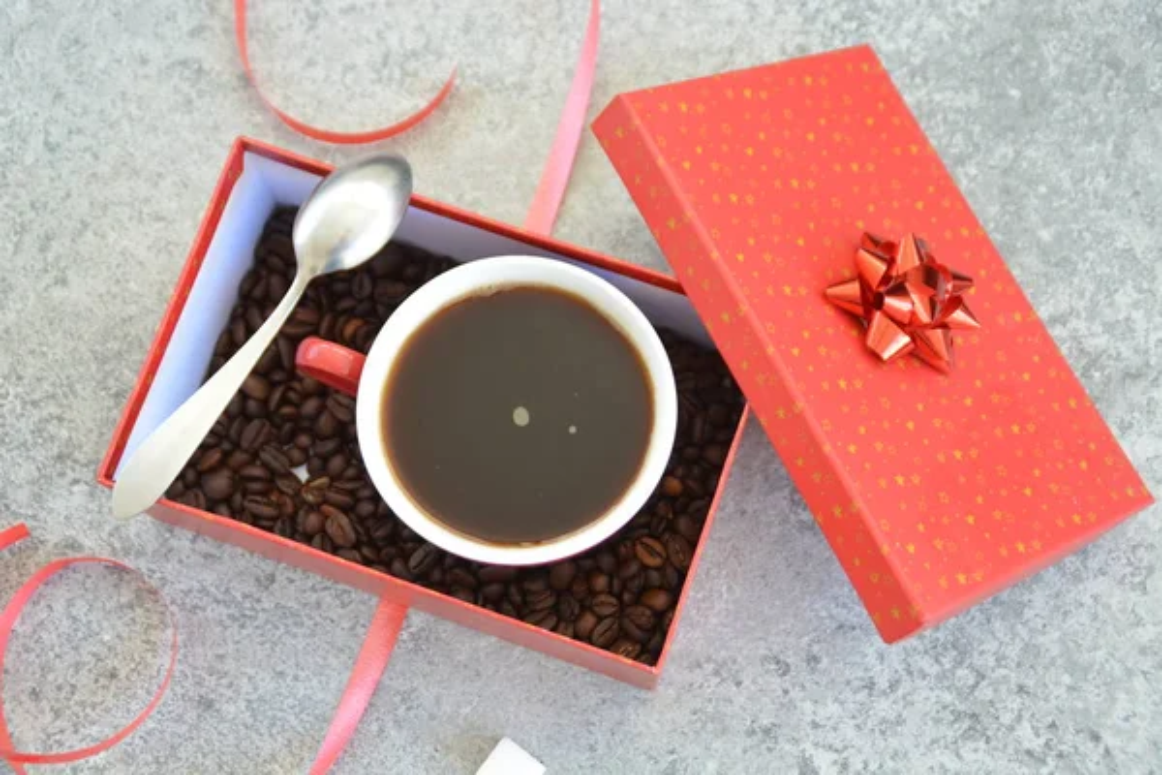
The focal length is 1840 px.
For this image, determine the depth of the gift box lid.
Around 531 millimetres
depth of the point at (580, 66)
Around 624 millimetres
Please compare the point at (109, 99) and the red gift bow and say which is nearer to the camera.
The red gift bow
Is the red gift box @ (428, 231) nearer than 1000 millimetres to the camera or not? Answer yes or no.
Yes
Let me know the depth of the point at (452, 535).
Around 536 millimetres
